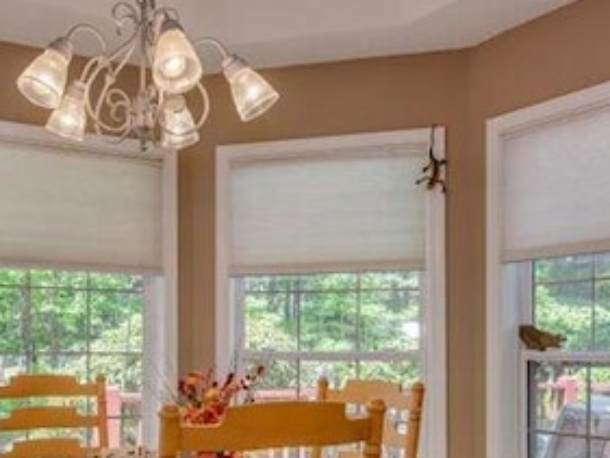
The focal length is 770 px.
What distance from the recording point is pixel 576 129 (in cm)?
325

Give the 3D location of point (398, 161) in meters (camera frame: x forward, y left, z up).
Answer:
(3.64, -0.39, 0.28)

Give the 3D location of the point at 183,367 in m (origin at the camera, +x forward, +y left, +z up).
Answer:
(3.58, 0.57, -0.65)

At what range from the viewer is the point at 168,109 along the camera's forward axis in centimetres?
223

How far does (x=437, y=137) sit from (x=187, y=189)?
1.14m

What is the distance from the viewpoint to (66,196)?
338cm

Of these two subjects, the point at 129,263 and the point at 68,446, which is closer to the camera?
the point at 68,446

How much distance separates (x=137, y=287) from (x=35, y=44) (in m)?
1.18

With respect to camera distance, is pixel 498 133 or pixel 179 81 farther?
pixel 498 133

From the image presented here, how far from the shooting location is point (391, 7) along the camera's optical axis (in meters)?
3.32

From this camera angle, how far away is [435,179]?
3568 millimetres

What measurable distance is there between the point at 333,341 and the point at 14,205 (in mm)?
1570

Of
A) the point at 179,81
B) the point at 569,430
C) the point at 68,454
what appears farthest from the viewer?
the point at 569,430

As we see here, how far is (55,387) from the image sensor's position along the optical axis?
2.66 m

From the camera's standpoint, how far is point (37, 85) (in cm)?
200

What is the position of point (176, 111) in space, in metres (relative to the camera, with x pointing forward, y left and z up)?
(2.23, 0.37, 0.33)

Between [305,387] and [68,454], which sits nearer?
[68,454]

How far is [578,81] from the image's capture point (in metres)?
3.24

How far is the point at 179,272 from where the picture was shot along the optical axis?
143 inches

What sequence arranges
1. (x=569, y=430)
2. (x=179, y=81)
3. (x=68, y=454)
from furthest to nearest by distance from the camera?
(x=569, y=430) → (x=68, y=454) → (x=179, y=81)

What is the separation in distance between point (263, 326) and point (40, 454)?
1.35m

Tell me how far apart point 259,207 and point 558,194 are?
1250 millimetres

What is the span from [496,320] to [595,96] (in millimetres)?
921
